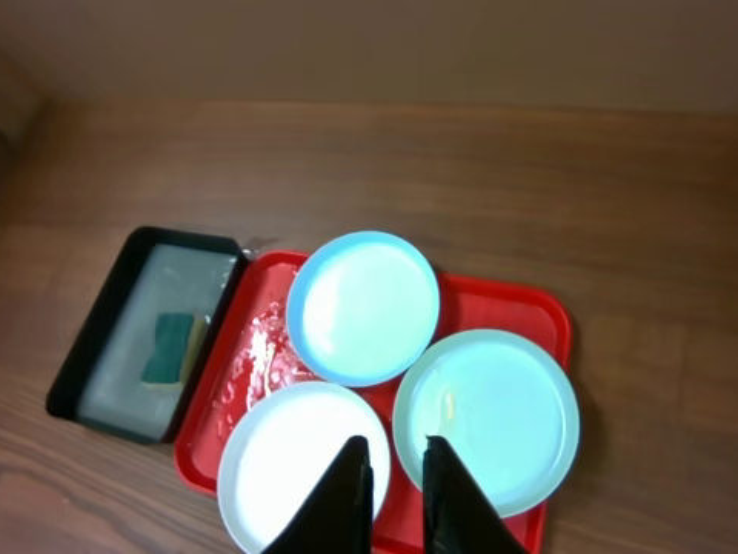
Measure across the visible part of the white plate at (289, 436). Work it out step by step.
Physical size ≈ 18.6 cm
Opposite edges: (217, 485), (385, 435)
Size in pixels = √((385 - 217)² + (485 - 435)²) = 175 px
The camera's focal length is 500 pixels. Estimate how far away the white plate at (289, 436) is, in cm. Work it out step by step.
Depth = focal length × physical size / size in pixels = 500 × 18.6 / 175 = 53.1 cm
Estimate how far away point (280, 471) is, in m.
0.538
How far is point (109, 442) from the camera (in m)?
0.608
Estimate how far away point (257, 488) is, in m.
0.534
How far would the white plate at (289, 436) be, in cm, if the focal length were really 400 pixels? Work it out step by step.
Depth = focal length × physical size / size in pixels = 400 × 18.6 / 175 = 42.5 cm
